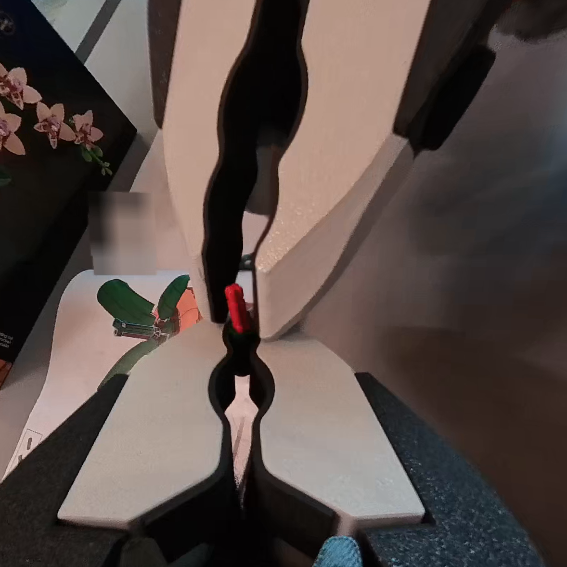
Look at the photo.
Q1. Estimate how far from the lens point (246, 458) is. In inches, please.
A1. roughly 7.0 inches

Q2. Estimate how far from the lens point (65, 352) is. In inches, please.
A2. roughly 10.3 inches

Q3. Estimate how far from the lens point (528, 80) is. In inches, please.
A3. roughly 9.1 inches

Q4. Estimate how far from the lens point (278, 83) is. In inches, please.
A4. roughly 4.6 inches

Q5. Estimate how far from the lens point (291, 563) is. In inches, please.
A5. roughly 5.8 inches

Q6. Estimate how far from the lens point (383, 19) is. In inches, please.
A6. roughly 3.5 inches

